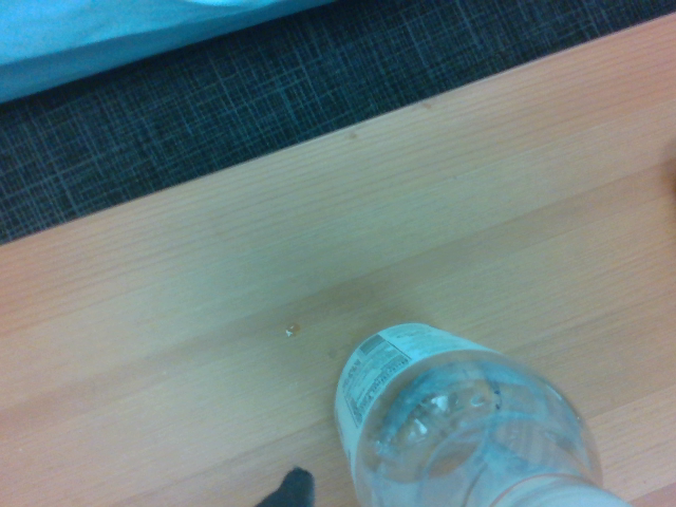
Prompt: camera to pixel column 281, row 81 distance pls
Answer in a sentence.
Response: The camera is separated from pixel column 281, row 81 by 69 cm.

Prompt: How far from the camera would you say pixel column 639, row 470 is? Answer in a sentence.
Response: From where the picture was taken, pixel column 639, row 470 is about 29 cm away.

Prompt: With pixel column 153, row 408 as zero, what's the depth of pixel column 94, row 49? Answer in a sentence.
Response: Relative to pixel column 153, row 408, pixel column 94, row 49 is further back by 20 cm.

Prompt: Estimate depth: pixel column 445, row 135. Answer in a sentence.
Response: The z-distance from the camera to pixel column 445, row 135 is 29 cm.

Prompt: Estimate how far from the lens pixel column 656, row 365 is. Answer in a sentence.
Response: The camera is separated from pixel column 656, row 365 by 30 cm.

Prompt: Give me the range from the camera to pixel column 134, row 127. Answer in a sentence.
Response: From the viewpoint of this photo, pixel column 134, row 127 is 67 cm away.

